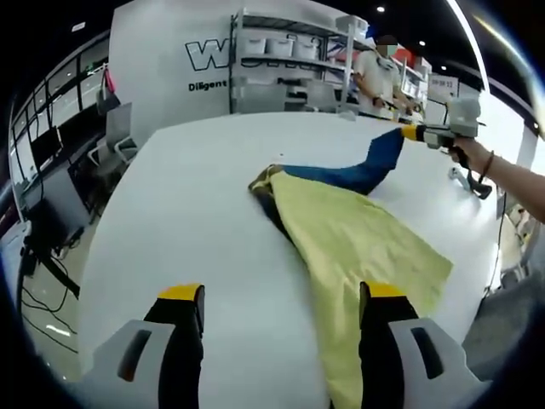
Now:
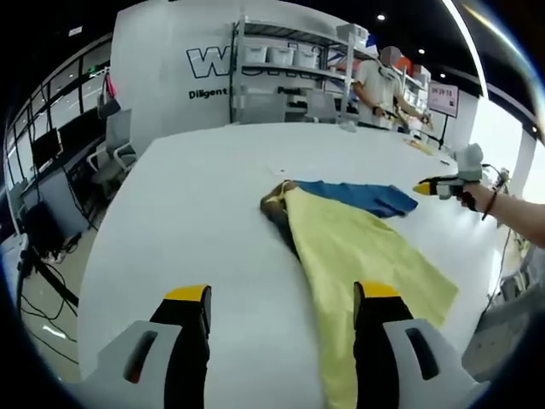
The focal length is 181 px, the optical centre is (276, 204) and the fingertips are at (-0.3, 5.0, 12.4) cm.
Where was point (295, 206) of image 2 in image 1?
[281, 189]
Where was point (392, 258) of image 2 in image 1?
[383, 235]
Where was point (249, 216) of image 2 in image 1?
[241, 202]
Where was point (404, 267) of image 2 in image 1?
[397, 244]
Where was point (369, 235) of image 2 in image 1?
[358, 214]
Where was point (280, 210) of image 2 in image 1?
[267, 193]
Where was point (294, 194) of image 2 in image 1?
[279, 178]
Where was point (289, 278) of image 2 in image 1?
[280, 258]
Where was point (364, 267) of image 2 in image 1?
[356, 244]
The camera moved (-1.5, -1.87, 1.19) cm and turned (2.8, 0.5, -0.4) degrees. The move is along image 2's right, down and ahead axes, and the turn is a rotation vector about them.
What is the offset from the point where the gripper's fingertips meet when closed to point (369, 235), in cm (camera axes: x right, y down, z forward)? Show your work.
In image 1: (358, 214)
Lens distortion: too large to triangulate
Depth by eye ≈ 29.2 cm
Right of the camera ≈ 16.7 cm
Down from the camera ≈ 5.6 cm
From the fingertips = (right, down, depth) - fingertips = (16.7, 5.6, 29.2) - (-0.3, 5.0, 12.4) = (17.0, 0.6, 16.8) cm
Is that point where the fingertips would close? no
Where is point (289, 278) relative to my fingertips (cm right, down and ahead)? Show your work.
In image 1: (280, 258)
Lens distortion: too large to triangulate
Depth by eye ≈ 22.7 cm
Right of the camera ≈ 1.8 cm
Down from the camera ≈ 9.8 cm
From the fingertips = (right, down, depth) - fingertips = (1.8, 9.8, 22.7) - (-0.3, 5.0, 12.4) = (2.1, 4.8, 10.3) cm
Is that point where the fingertips would close? no
